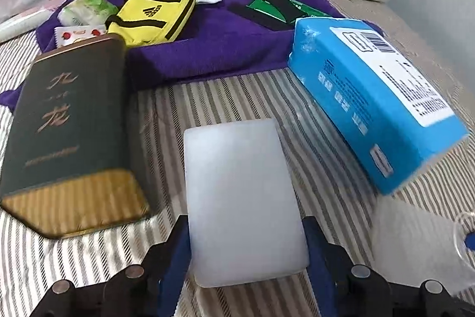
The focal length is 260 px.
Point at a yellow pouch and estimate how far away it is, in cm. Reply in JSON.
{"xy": [154, 14], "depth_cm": 21.8}
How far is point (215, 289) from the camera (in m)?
0.13
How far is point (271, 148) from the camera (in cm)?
12.9
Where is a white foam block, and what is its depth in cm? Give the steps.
Position in the image: (245, 223)
Edge pixels: (188, 209), (294, 194)
Size in the image = √((294 − 188)² + (209 − 194)²) = 107 px
Actual size ≈ 4.9 cm
Distance = focal length × actual size ÷ size in the image = 260 × 4.9 ÷ 107 = 11.9 cm
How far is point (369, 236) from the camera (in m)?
0.16
